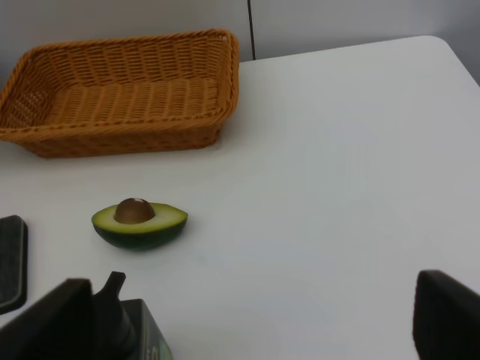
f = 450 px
1. Which way should the end effector shift to line up with the pump bottle, left or right?
Left, judging by the image.
2. in gripper frame, up/down to the pump bottle?
Target offset 11.5 cm down.
3. Teleop check — nudging the hand 20 cm forward, would it still be short of the tan basket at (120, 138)?
yes
4. Lateral shift needed to align the end effector with the tan basket?
Something like 13.8 cm left.
5. How far does the arm still need to advance before the fingertips are even with the pump bottle?
Looks like 12.4 cm.
